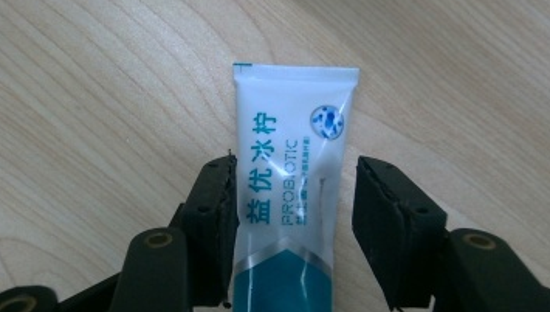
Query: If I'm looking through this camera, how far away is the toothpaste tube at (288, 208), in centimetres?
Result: 10.6
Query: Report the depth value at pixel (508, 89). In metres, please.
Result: 0.135
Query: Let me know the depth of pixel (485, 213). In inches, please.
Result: 5.2
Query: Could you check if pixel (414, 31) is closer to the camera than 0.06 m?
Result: No.
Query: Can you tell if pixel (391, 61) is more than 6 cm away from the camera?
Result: Yes.
